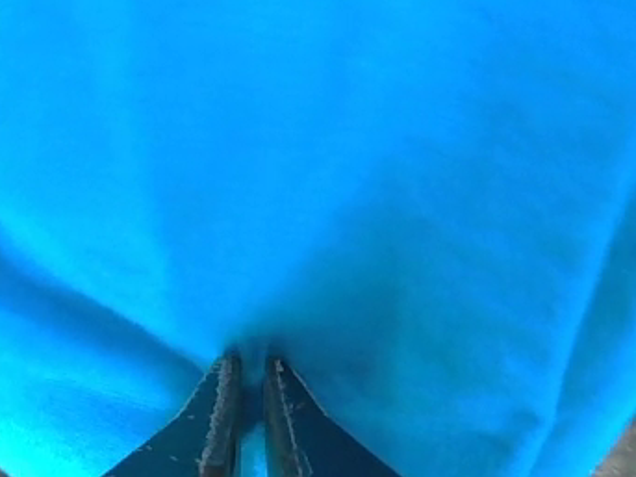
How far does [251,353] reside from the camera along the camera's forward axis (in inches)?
5.40

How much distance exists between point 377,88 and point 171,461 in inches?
2.51

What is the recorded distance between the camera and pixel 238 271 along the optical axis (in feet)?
0.431

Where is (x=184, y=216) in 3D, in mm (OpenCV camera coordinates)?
(-24, -4, 130)

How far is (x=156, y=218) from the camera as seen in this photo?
13.1 centimetres

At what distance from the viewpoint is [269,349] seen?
0.446ft

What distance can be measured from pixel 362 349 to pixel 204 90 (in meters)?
0.053

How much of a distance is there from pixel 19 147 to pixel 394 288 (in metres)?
0.074

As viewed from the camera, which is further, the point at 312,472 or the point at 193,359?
the point at 193,359

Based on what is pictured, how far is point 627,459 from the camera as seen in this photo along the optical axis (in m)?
0.139

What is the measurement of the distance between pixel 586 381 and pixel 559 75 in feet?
0.168

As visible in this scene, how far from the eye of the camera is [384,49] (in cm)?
11.3

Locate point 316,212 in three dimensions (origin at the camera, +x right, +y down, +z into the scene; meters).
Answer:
(-0.001, -0.004, 0.124)

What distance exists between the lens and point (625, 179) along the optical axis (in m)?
0.112

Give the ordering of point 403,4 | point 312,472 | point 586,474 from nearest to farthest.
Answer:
point 312,472, point 403,4, point 586,474

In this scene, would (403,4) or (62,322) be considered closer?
(403,4)

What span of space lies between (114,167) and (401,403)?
2.65 inches

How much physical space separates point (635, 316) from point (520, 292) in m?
0.018

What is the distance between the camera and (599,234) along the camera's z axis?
0.115 meters

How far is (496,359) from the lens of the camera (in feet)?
0.409

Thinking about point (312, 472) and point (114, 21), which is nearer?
point (312, 472)

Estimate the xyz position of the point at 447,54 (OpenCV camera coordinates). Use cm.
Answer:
(1.9, -2.7, 11.1)

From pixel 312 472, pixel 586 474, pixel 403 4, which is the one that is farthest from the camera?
pixel 586 474
